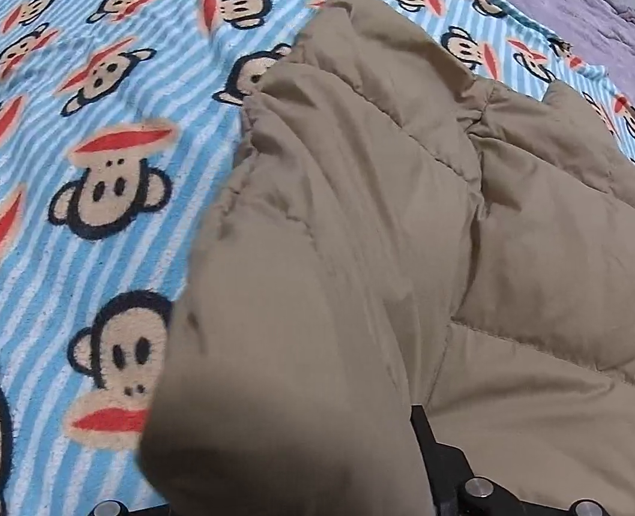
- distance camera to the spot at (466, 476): 7 cm
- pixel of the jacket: (463, 242)
